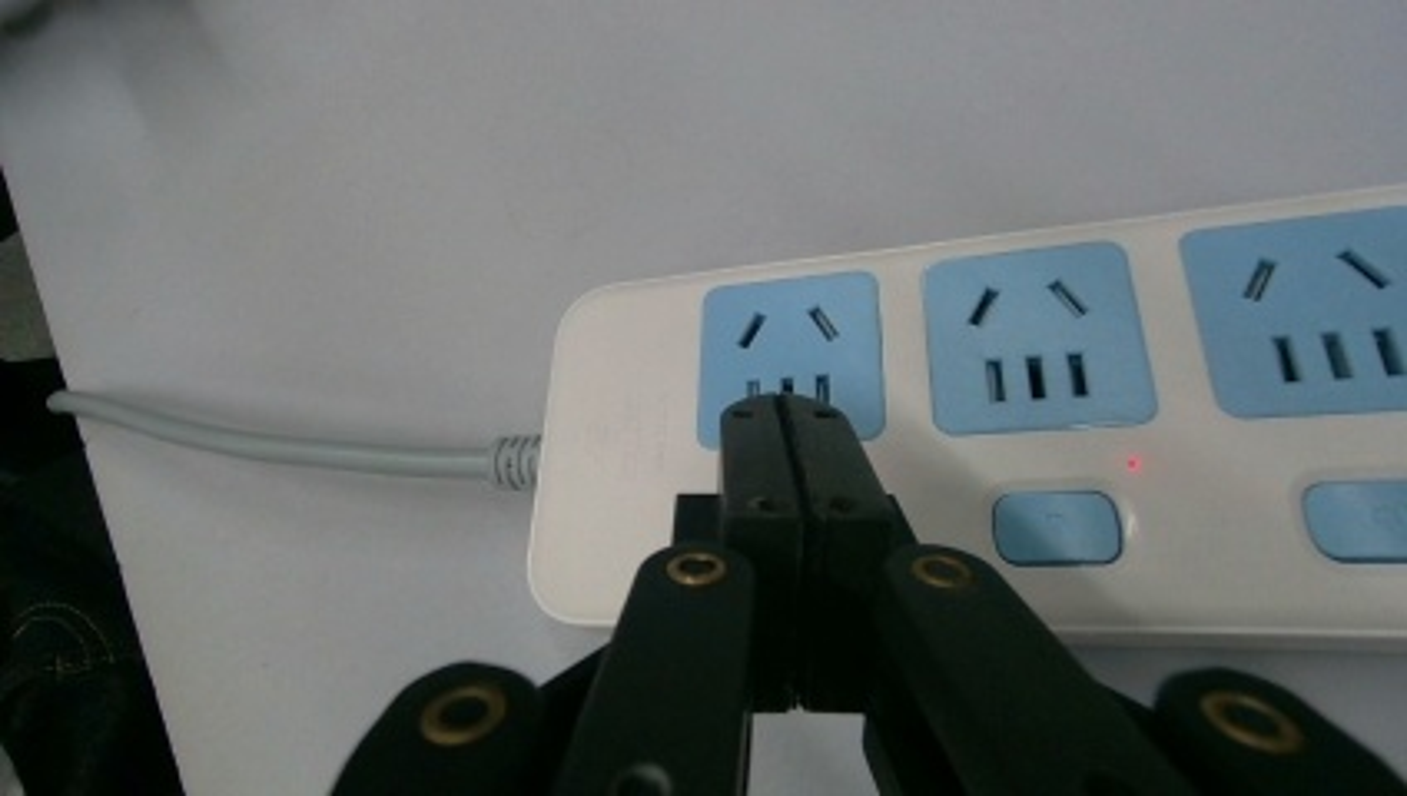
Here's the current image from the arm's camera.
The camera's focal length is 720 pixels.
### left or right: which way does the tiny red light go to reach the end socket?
left

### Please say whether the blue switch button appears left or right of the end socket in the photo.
right

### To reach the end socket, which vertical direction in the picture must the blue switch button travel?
up

